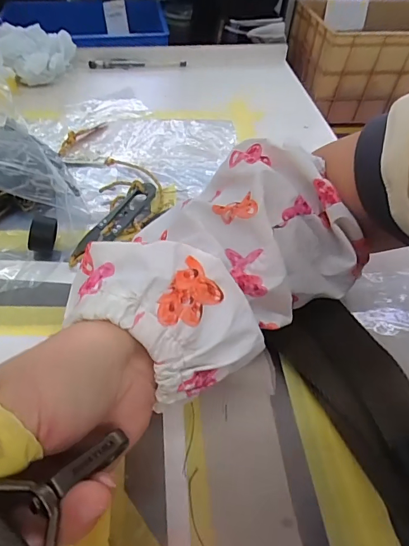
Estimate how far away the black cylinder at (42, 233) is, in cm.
32.4
